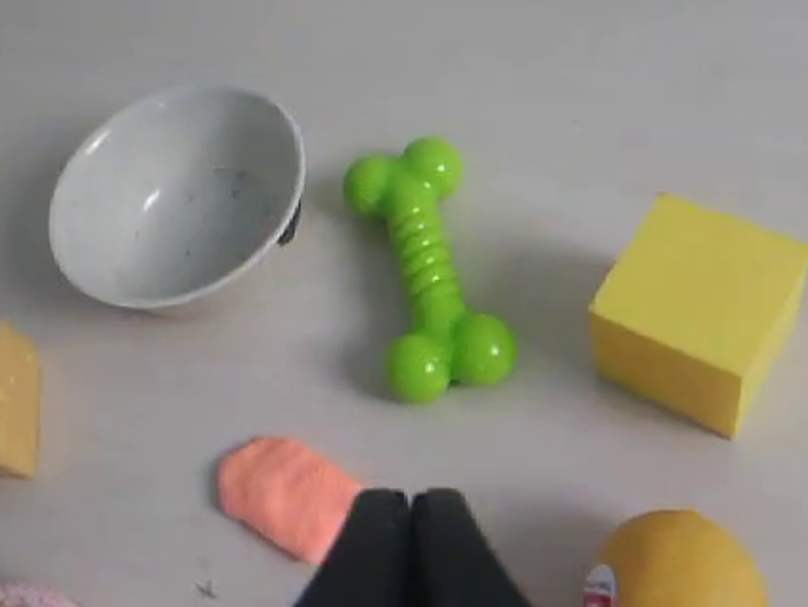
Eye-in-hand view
I'm aiming for the clay: left or right from here? left
Would moving the gripper 400 mm in its pointing direction leave it still before the clay? Write 1 for yes and 0 for no. 0
